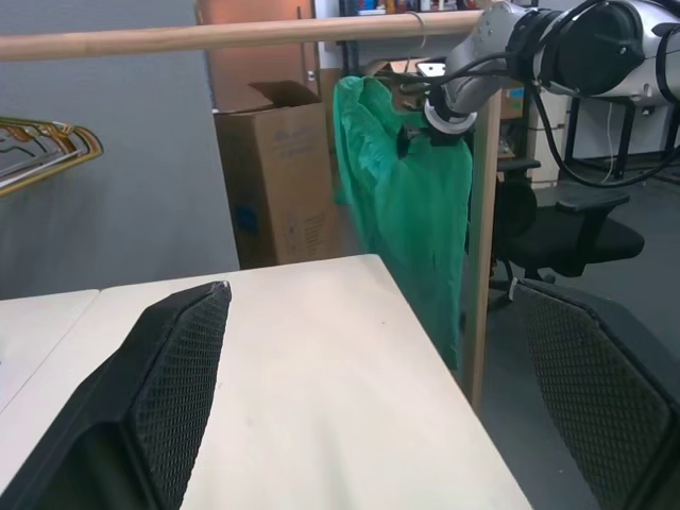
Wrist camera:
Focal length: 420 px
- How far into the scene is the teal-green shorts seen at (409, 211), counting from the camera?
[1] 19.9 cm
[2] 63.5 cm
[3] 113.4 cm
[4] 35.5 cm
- [2]
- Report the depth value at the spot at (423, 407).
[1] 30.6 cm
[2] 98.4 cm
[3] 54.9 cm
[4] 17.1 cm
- [1]
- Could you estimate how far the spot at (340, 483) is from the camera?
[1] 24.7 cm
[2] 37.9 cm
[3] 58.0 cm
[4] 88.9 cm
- [1]
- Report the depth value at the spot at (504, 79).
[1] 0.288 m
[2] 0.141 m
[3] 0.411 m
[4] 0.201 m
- [3]
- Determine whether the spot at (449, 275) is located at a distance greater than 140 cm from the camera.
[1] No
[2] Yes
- [1]
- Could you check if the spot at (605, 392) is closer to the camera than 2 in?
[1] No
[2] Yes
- [1]
